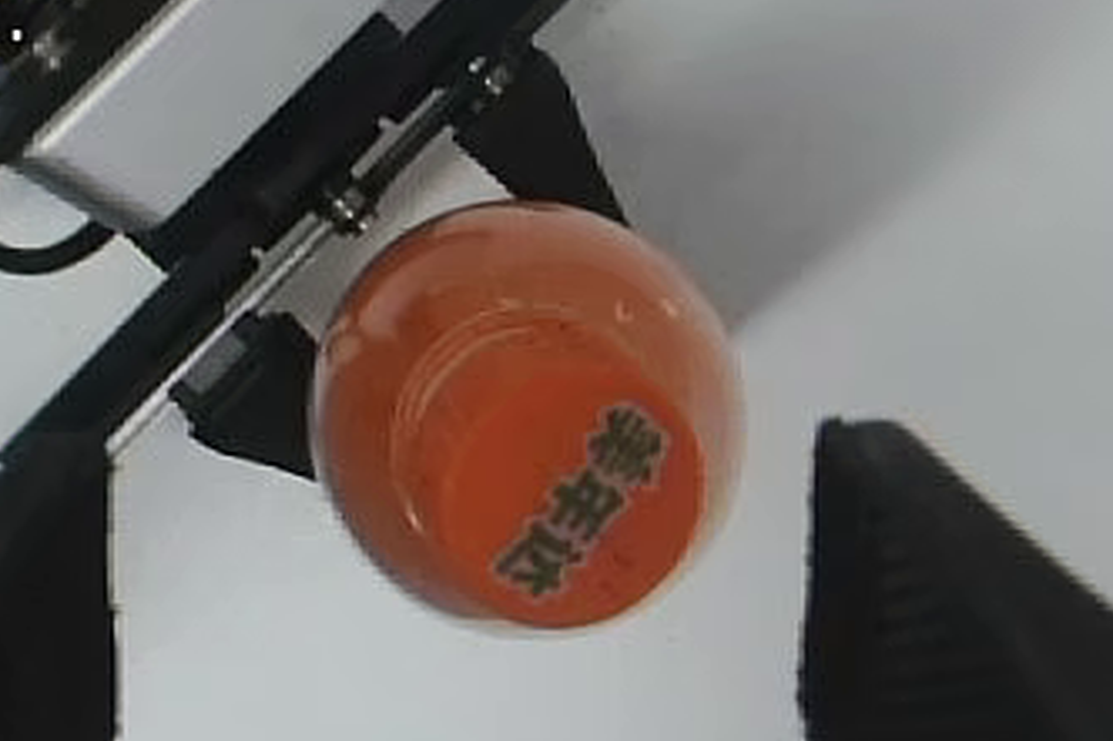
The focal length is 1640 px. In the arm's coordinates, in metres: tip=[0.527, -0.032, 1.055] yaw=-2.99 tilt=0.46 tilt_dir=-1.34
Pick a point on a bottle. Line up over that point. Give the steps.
Bottle: at (528, 380)
Spot straight below the gripper: (480, 473)
Gap right in the picture ≈ 0.005 m
Gap up in the picture ≈ 0.009 m
Picture right, in the arm's axes = (cos(yaw), sin(yaw)) = (cos(-2.99), sin(-2.99)) = (-0.989, -0.151)
Picture up, in the arm's axes = (-sin(yaw), cos(yaw)) = (0.151, -0.989)
Move = gap right × picture right + gap up × picture up = 0.005 × (-0.989, -0.151) + 0.009 × (0.151, -0.989) = (-0.004, -0.010) m
New position = tip + move = (0.527, -0.032) + (-0.004, -0.010) = (0.523, -0.042) m
Distance to move = √((-0.004)² + (-0.010)²) = 0.011 m
Lined up to begin with (within 0.02 m)? 0.011 < 0.02, so yes
